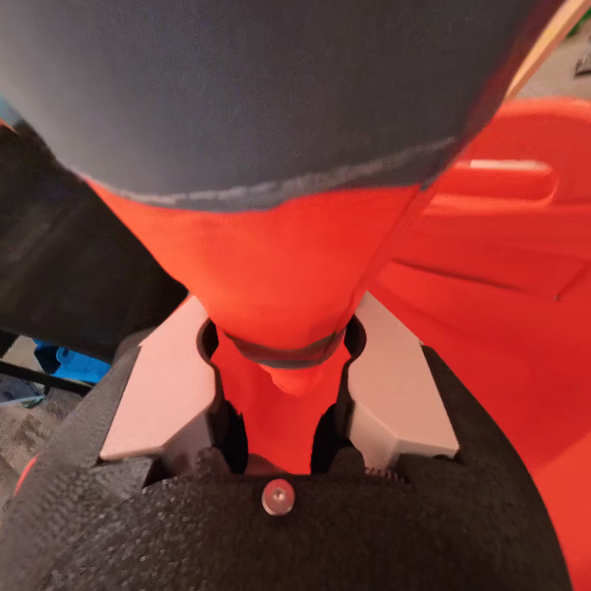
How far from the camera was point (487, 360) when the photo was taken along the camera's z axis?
1.110 ft

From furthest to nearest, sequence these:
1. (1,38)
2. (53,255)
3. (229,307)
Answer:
(53,255) > (229,307) > (1,38)

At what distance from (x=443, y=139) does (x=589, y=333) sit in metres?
0.294

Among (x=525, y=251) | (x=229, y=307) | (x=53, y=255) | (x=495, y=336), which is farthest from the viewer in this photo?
(x=53, y=255)

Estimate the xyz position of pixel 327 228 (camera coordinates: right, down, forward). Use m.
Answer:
(0.006, -0.012, 0.052)

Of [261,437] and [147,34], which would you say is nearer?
[147,34]

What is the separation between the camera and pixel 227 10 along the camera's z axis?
3.0cm

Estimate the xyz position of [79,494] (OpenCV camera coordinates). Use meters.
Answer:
(-0.042, 0.039, 0.050)

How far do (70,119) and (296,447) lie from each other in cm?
37.9

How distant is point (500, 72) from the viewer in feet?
0.127

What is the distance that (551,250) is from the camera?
0.665ft

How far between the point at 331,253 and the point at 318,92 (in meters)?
0.028

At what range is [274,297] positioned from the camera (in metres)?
0.070

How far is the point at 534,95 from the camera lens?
1.860 ft

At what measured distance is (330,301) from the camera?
75 mm

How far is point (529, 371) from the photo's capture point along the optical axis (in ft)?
1.030

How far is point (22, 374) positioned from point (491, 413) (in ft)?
6.181

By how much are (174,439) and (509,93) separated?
1.646ft

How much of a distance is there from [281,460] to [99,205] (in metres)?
0.758

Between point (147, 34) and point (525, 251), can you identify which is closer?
point (147, 34)

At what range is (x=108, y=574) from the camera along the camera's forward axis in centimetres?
3.8

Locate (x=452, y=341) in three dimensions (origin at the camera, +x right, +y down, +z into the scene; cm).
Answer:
(20.3, 6.2, 36.2)
